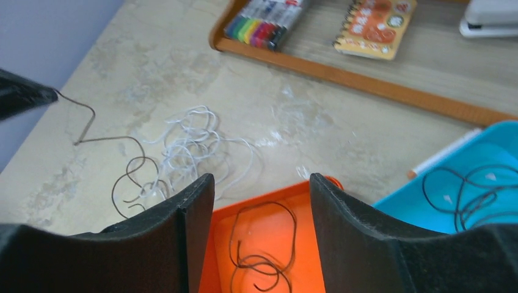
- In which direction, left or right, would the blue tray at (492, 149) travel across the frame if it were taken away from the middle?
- Right.
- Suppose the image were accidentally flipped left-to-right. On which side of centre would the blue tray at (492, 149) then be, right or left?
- Left.
